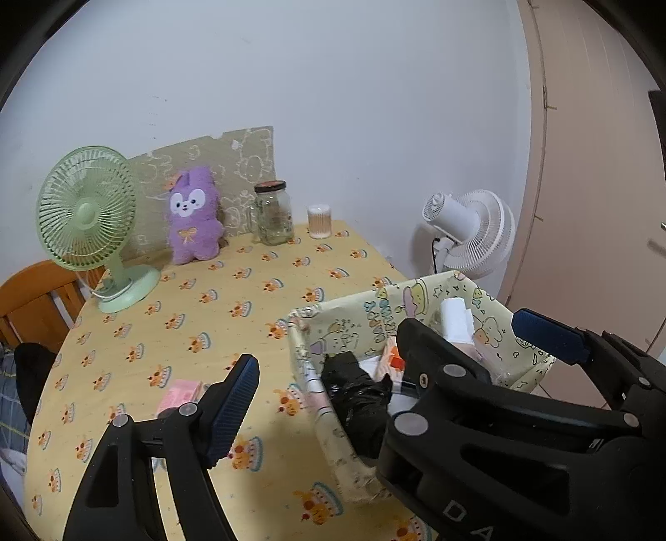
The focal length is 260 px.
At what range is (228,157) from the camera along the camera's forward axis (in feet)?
1.74

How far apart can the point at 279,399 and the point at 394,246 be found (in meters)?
0.69

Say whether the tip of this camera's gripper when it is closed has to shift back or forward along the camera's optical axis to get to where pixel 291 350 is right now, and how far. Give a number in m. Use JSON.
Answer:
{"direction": "forward", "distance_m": 0.071}

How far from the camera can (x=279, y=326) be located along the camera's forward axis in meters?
0.35

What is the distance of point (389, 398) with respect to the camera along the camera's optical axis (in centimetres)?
19.3

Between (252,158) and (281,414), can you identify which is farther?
(252,158)

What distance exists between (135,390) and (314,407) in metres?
0.27

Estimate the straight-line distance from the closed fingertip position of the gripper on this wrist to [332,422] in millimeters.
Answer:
40

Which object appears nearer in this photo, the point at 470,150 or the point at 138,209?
the point at 138,209

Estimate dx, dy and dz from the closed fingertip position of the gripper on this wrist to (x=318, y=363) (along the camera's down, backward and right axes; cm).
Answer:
(3.8, -12.0, -1.8)

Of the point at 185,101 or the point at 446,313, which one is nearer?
the point at 446,313

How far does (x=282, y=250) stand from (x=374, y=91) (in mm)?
508

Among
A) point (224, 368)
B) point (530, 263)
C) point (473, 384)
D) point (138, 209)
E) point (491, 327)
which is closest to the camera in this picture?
point (473, 384)

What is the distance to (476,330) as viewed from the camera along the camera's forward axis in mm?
243

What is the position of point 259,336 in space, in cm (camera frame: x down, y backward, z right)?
(6.2, -33.2, -10.2)

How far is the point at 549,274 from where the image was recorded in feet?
2.72

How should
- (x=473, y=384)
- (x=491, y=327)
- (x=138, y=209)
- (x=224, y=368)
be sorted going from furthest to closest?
1. (x=138, y=209)
2. (x=224, y=368)
3. (x=491, y=327)
4. (x=473, y=384)

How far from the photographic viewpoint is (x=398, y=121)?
610 millimetres

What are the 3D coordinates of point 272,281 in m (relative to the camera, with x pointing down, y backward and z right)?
(-0.016, -0.446, -0.112)

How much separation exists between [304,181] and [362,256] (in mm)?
281

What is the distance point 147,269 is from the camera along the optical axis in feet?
1.55

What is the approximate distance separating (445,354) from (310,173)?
0.64 metres

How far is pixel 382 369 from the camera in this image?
215mm

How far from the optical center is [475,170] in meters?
0.77

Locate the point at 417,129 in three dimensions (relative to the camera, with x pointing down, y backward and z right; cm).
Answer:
(-48.8, -63.6, 24.5)

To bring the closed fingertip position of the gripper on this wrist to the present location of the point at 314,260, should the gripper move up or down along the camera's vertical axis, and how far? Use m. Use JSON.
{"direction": "up", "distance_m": 0.095}

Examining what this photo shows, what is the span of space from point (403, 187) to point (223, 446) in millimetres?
798
